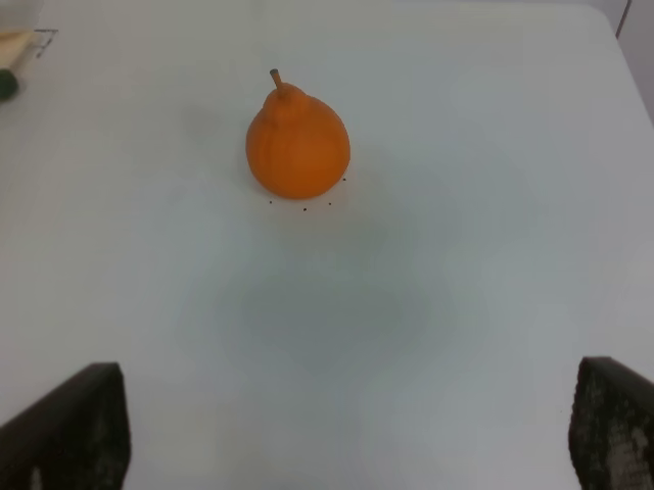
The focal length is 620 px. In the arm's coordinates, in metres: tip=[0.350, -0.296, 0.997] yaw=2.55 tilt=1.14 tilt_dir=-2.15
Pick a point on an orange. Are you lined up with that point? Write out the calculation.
Orange: at (297, 143)
Going straight down, the gripper lands: below the image
Gap right in the image ≈ -0.018 m
Gap up in the image ≈ 0.303 m
Image right, in the arm's axes = (cos(yaw), sin(yaw)) = (cos(2.55), sin(2.55)) = (-0.830, 0.558)
Image up, in the arm's axes = (-sin(yaw), cos(yaw)) = (-0.558, -0.830)
Move = gap right * image right + gap up * image up = -0.018 * (-0.830, 0.558) + 0.303 * (-0.558, -0.830) = (-0.154, -0.262) m
Goal = tip + move = (0.350, -0.296) + (-0.154, -0.262) = (0.196, -0.558) m
Distance to move = sqrt((-0.154)^2 + (-0.262)^2) = 0.304 m
Lined up (within 0.02 m)? 0.304 >= 0.02, so no
